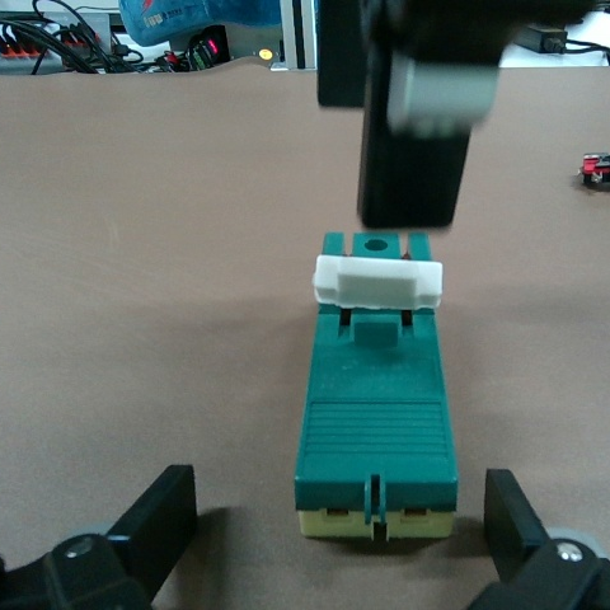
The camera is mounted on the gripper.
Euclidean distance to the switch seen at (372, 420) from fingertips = 4.0cm
